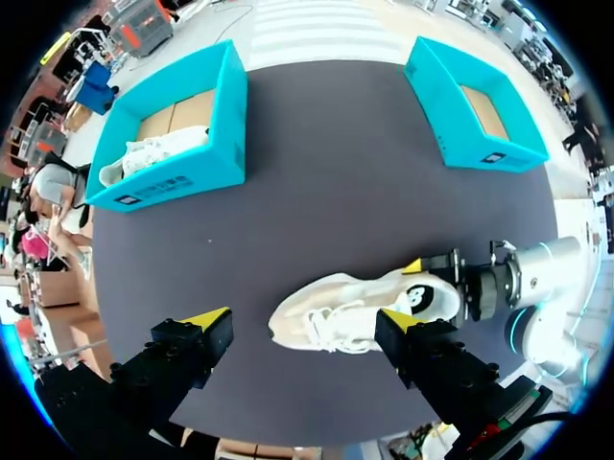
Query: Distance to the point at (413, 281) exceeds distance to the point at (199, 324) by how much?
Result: roughly 6 inches
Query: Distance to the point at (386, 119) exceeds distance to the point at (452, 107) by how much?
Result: roughly 4 inches
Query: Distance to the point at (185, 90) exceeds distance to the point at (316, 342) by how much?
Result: roughly 4 inches
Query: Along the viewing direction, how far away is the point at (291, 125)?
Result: roughly 14 inches
